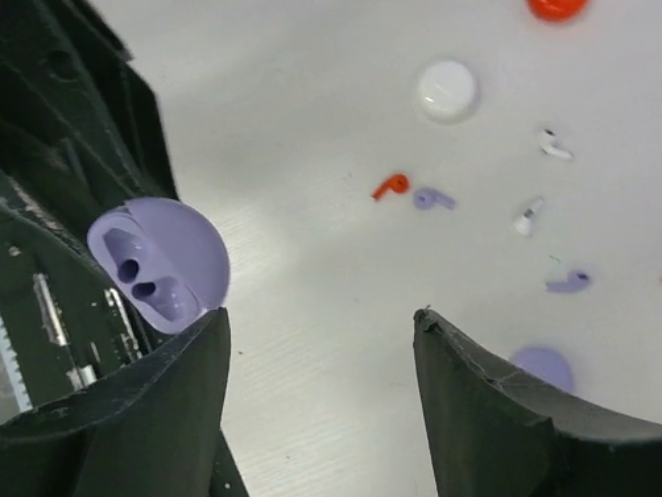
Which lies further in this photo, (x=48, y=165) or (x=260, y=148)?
(x=260, y=148)

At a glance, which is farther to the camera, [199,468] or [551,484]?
[199,468]

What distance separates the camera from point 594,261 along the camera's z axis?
399 millimetres

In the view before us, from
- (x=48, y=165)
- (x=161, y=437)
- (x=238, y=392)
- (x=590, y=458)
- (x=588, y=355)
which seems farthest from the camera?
(x=238, y=392)

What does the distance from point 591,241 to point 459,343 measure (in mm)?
335

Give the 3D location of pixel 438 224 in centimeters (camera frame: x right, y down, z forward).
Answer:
(8.8, -1.9, 42.1)

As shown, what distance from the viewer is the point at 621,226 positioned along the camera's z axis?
15.68 inches

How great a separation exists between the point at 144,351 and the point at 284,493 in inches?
6.75

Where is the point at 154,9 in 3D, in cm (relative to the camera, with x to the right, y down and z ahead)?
(-16.6, -22.5, 48.6)

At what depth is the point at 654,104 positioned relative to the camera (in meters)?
0.405

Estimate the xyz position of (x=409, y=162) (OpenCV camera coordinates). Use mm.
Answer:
(65, -71, 430)

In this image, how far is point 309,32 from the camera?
0.458m

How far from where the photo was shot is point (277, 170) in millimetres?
448

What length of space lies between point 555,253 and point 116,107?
0.338 m

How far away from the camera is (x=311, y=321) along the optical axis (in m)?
0.428

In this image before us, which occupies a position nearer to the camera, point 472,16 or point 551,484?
point 551,484

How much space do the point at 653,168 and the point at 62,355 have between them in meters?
0.520

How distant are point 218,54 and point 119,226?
0.344m

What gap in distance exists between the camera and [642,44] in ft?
1.352

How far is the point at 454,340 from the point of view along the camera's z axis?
0.116 meters

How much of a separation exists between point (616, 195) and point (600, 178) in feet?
0.059

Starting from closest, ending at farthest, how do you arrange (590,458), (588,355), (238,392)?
1. (590,458)
2. (588,355)
3. (238,392)

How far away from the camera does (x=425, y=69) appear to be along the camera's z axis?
42.2cm
